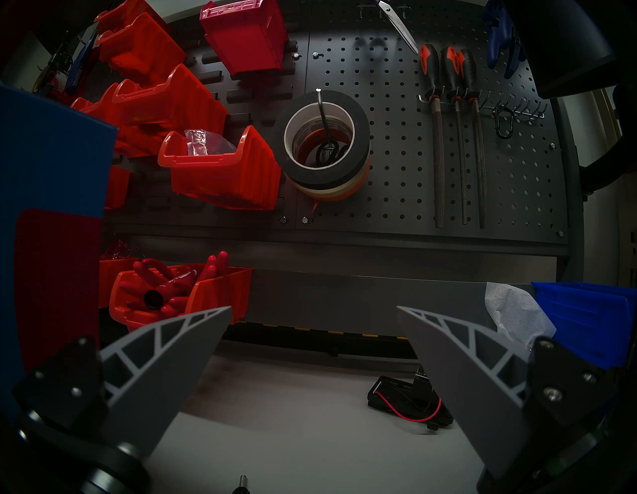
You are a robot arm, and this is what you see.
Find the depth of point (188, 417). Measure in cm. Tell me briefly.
Seen from the camera, point (188, 417) lies at a depth of 23.3 cm.
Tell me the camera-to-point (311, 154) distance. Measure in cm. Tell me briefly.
Measured from the camera, point (311, 154) is 37.1 cm away.
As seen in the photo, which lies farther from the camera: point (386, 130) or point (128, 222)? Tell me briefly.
Of the two, point (386, 130) and point (128, 222), the farther is point (128, 222).
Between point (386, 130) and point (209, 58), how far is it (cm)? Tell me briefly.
The distance from point (209, 58) to point (386, 130) is 38.2 cm.
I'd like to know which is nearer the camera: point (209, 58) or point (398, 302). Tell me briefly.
Of the two, point (209, 58) and point (398, 302), the one nearest the camera is point (398, 302).
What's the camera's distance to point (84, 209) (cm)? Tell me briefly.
From the viewpoint of this photo, point (84, 209) is 8.4 cm away.
